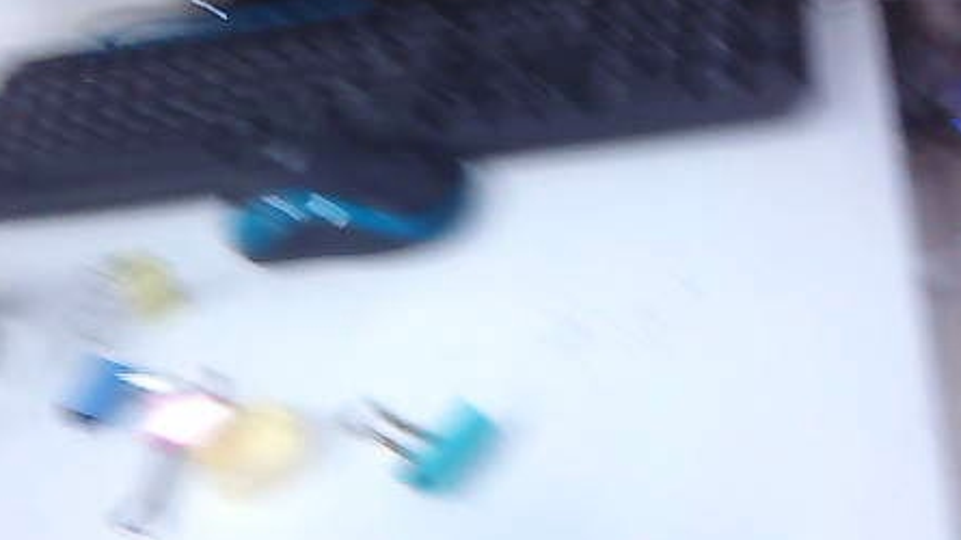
Compared with 10 centimeters, is the mouse at pixel column 344, row 195 wider?
nope

To head to the mouse at pixel column 344, row 195, should the blue binder clip at pixel column 439, row 454 move down or up in the image?
up

